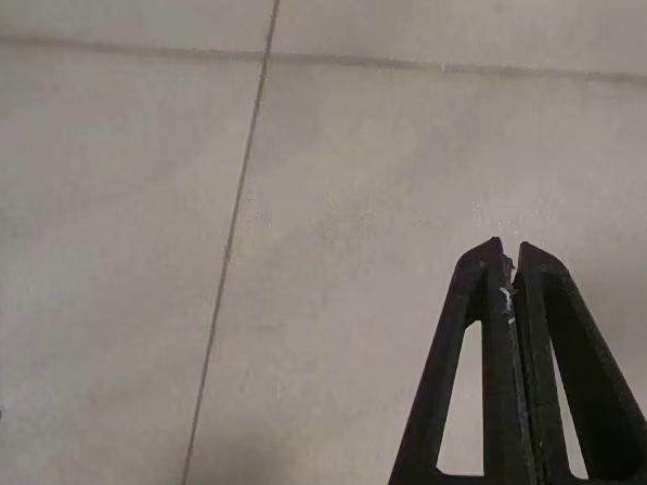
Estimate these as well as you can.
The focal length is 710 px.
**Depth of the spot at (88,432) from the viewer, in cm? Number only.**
71.8

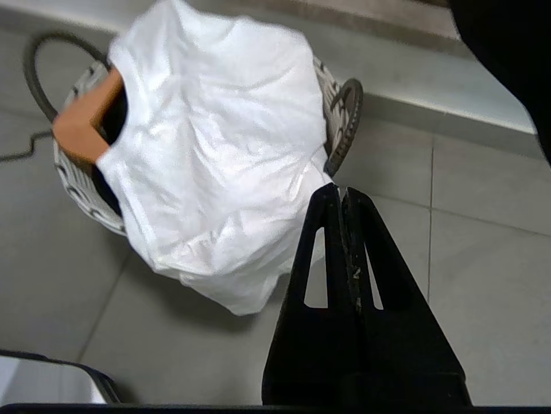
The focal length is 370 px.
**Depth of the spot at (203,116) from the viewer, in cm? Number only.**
49.2

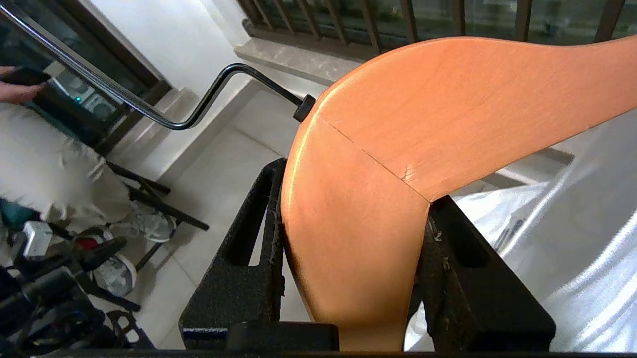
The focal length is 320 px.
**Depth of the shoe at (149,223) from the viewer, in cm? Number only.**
116.6

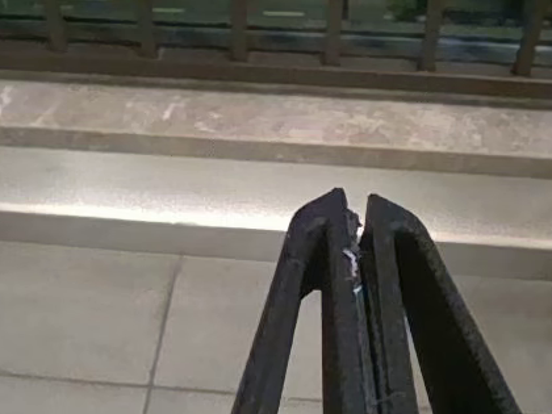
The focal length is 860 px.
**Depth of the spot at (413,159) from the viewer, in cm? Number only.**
116.0

